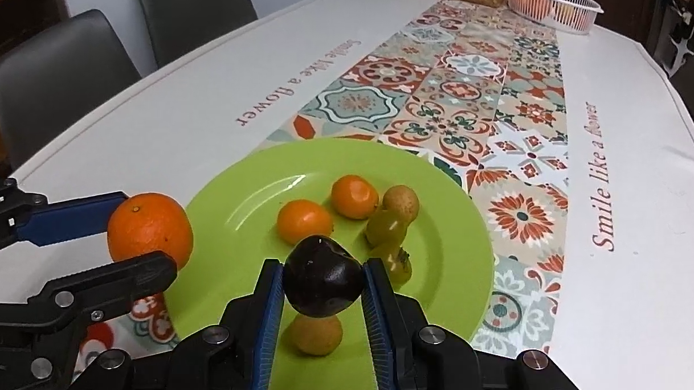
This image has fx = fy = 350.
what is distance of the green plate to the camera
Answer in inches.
10.1 inches
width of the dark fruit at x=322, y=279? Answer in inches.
1.0 inches
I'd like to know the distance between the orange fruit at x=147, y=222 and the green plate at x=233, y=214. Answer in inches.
5.1 inches
